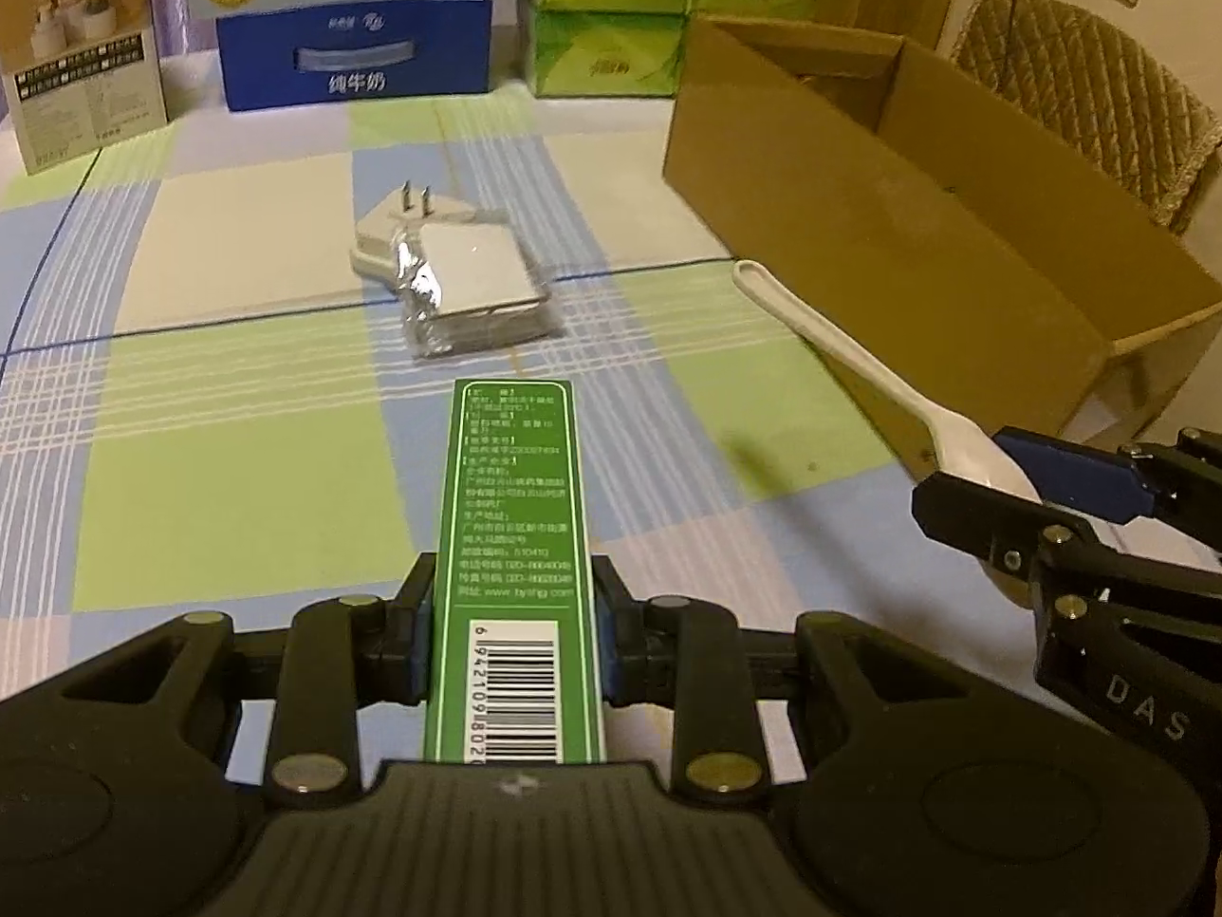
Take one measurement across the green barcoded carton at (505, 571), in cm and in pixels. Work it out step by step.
Real size: about 2.9 cm
Endpoints: (436, 571), (591, 571)
Size in pixels = 591 - 436 = 155 px
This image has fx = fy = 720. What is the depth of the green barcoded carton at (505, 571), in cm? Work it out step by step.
Depth = focal length * real size / size in pixels = 720 * 2.9 / 155 = 13.5 cm
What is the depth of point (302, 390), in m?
0.328
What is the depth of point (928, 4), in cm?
79.9
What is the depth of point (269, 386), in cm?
32.8
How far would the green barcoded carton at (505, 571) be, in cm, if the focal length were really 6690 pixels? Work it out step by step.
Depth = focal length * real size / size in pixels = 6690 * 2.9 / 155 = 125.2 cm
